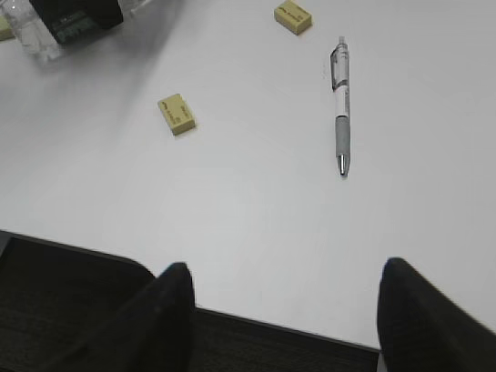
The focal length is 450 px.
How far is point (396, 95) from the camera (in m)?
0.402
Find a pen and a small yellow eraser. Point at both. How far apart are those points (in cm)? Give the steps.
Pen: pixel (339, 58), depth ~ 41.2 cm
Small yellow eraser: pixel (175, 109), depth ~ 38.8 cm
Gap across the image ~ 15.3 cm
Depth gap = 41.2 - 38.8 = 2.4 cm
Straight-line distance = sqrt(gap across the image**2 + depth gap**2) = sqrt(15.3**2 + 2.4**2) = 15.5 cm
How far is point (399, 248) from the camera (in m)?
0.343
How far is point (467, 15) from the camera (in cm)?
43.8
